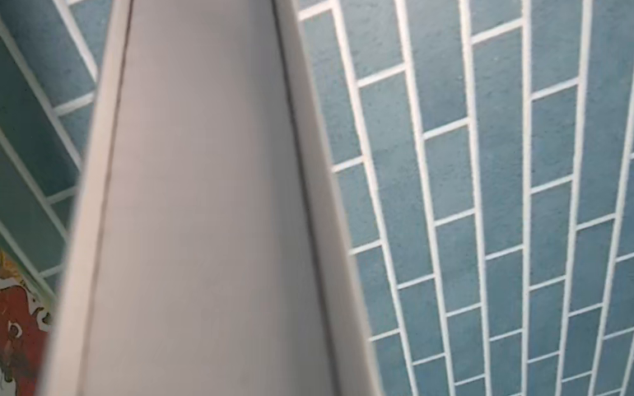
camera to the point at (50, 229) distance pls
40.6 centimeters
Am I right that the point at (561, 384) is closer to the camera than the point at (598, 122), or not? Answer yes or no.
no
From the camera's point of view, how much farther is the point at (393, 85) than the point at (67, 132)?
5.7 centimeters
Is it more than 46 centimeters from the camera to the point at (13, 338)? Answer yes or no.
no
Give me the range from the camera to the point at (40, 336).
30.5 centimeters
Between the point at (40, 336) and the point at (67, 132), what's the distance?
13.3 centimeters
